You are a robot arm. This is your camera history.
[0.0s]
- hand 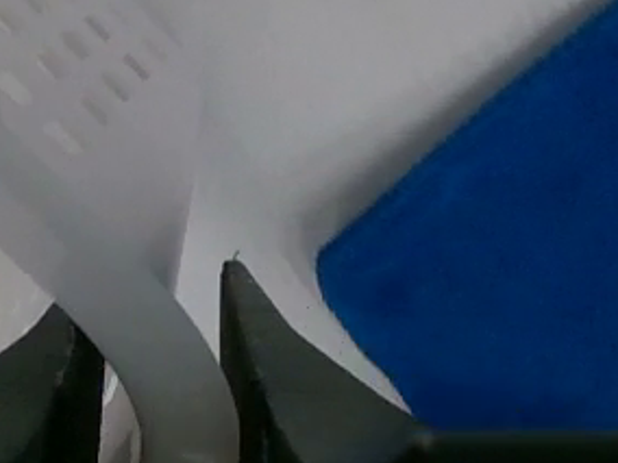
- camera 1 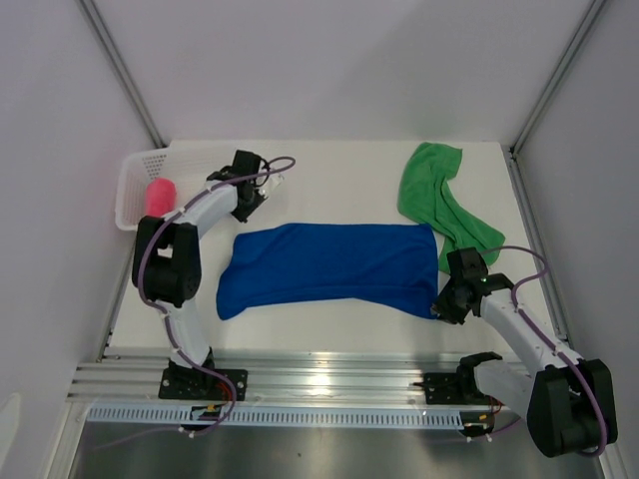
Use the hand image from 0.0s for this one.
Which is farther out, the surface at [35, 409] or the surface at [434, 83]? The surface at [434, 83].
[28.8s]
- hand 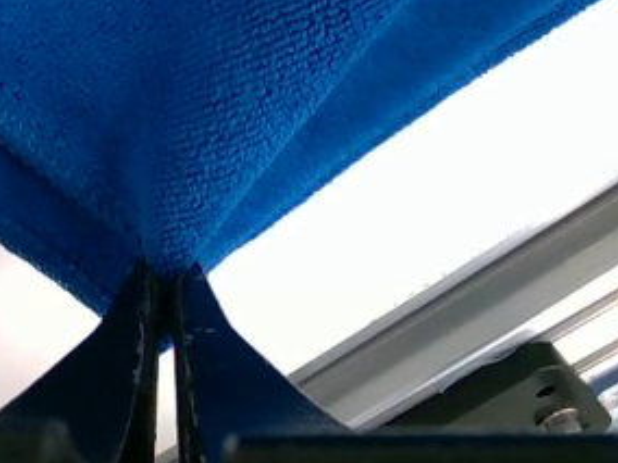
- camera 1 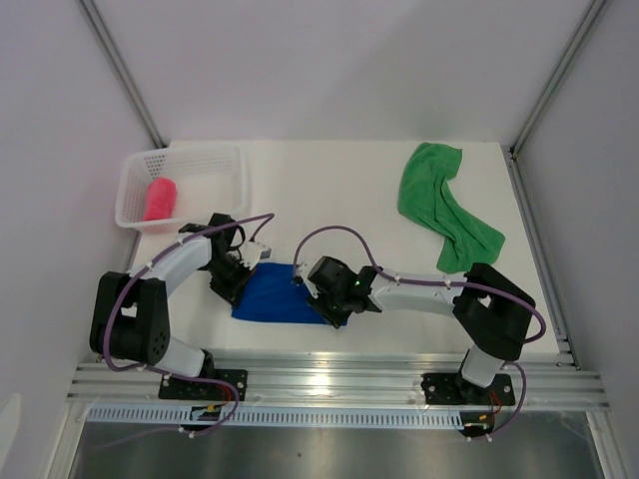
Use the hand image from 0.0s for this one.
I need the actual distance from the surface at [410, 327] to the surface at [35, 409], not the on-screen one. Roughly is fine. Approximately 15 cm.
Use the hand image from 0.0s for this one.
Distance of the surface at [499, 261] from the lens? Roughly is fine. Approximately 20 cm.
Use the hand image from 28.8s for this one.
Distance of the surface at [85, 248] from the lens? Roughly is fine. Approximately 15 cm.
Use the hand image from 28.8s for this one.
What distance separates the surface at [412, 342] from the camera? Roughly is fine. Approximately 27 cm.
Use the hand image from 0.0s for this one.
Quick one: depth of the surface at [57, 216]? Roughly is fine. Approximately 9 cm.
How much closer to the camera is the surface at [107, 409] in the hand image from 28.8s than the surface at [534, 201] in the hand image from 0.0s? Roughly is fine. 11 cm.
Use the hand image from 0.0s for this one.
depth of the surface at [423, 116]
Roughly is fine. Approximately 19 cm.
